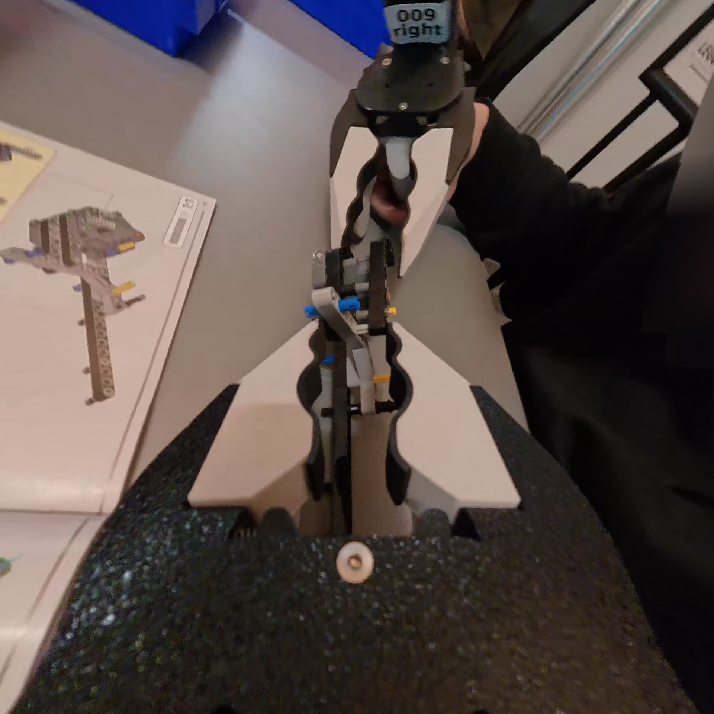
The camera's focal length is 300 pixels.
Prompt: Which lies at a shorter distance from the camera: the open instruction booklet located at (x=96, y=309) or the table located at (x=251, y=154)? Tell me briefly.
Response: Looks like the open instruction booklet.

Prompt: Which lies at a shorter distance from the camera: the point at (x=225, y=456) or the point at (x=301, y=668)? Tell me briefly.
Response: Looks like the point at (x=301, y=668).

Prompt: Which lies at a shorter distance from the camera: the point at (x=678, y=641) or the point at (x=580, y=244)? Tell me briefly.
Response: Looks like the point at (x=678, y=641).

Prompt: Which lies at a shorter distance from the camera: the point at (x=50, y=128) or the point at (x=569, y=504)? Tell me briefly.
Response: Looks like the point at (x=569, y=504).

